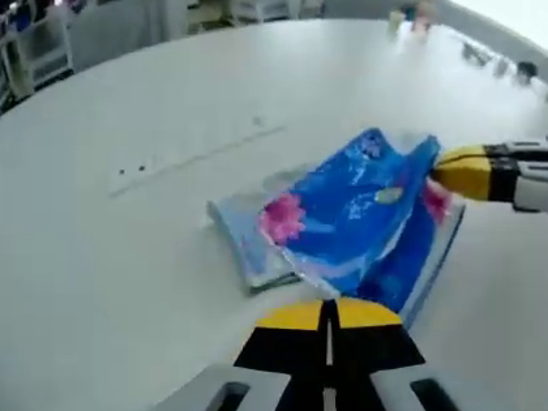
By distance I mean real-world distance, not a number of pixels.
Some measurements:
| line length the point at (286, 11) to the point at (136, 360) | 116.1 inches |
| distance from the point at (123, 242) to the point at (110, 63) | 26.4 inches |
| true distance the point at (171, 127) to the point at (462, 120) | 23.1 inches |
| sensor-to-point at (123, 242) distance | 11.7 inches |
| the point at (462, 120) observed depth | 18.9 inches |
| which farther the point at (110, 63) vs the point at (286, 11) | The point at (286, 11) |
